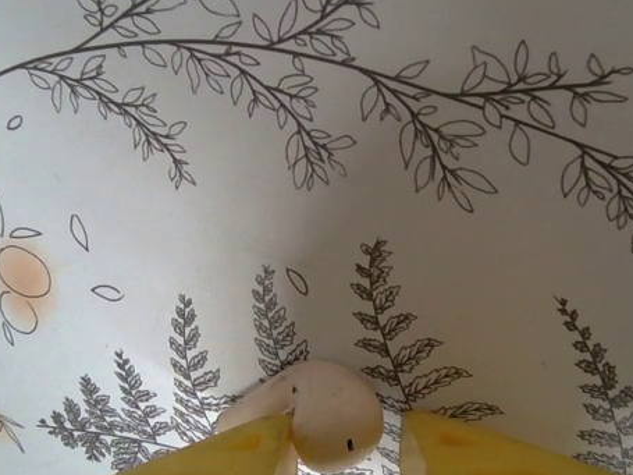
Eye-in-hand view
Q1. Tell me if the tiny earbud @ (x=326, y=415) is nearer to the camera than 200 mm.
[A] No [B] Yes
A1. [B] Yes

Q2. what is distance of the spot at pixel (x=77, y=155) to the camera
[A] 210 mm [B] 97 mm [C] 142 mm [D] 308 mm
A2. [B] 97 mm

Q3. Tell me the distance from the camera to the spot at pixel (x=25, y=169).
[A] 101 mm [B] 147 mm
A3. [A] 101 mm

Q4. Which is nearer to us in this shot, the spot at pixel (x=301, y=354) or the spot at pixel (x=47, y=463)?
[A] the spot at pixel (x=301, y=354) [B] the spot at pixel (x=47, y=463)
A4. [A] the spot at pixel (x=301, y=354)

Q5. dist the tiny earbud @ (x=326, y=415) to the spot at pixel (x=25, y=169)?
[A] 70 mm [B] 40 mm [C] 23 mm
A5. [A] 70 mm

Q6. Distance of the spot at pixel (x=274, y=372) from the lens?
[A] 98 mm [B] 148 mm
A6. [A] 98 mm

Q7. Tell me the distance between the spot at pixel (x=47, y=463) and the spot at pixel (x=411, y=309).
[A] 96 mm [B] 61 mm [C] 151 mm [D] 236 mm
A7. [A] 96 mm

